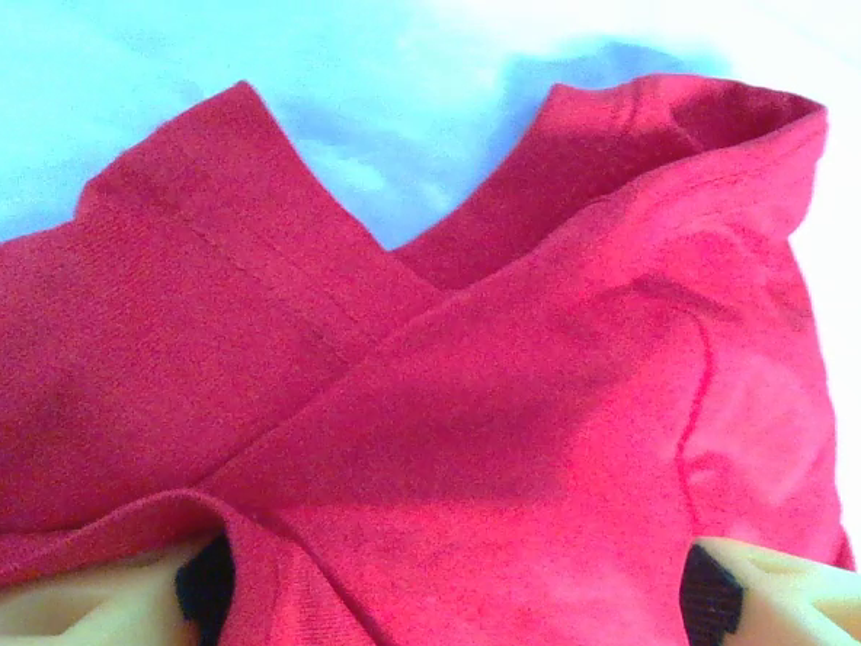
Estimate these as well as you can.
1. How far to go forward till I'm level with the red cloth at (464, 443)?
2.5 centimetres
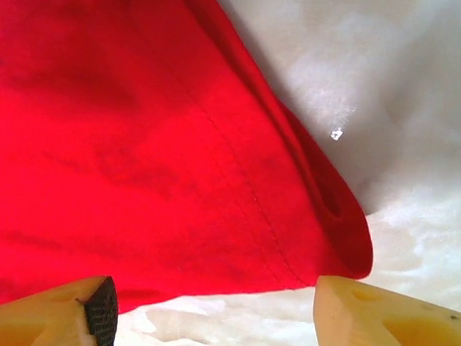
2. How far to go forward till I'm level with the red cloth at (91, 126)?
4.1 centimetres
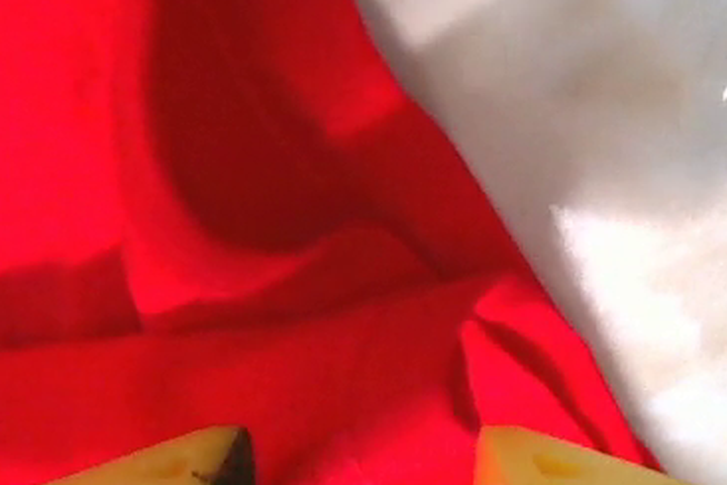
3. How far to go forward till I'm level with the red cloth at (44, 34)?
3.6 centimetres
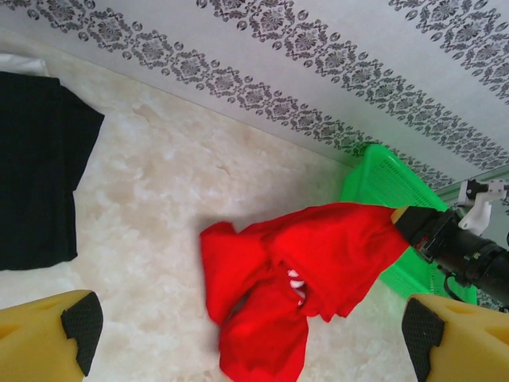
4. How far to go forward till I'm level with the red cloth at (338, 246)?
30.1 centimetres
